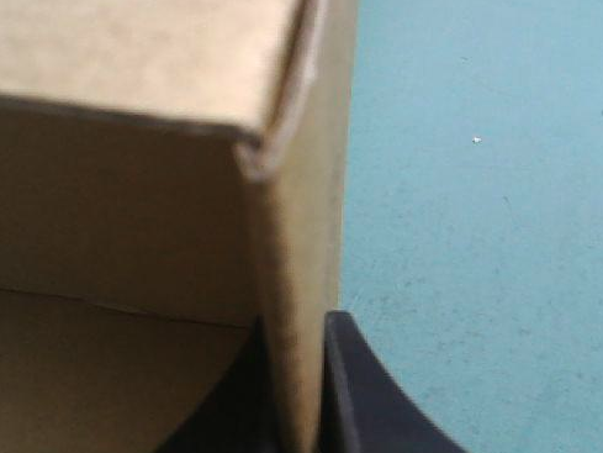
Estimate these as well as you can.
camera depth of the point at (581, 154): 324 millimeters.
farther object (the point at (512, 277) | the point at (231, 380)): The point at (512, 277).
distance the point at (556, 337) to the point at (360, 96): 160 millimeters.
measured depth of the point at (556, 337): 266 millimeters.
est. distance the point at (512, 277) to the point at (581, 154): 91 millimeters.
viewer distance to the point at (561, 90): 352 millimeters.
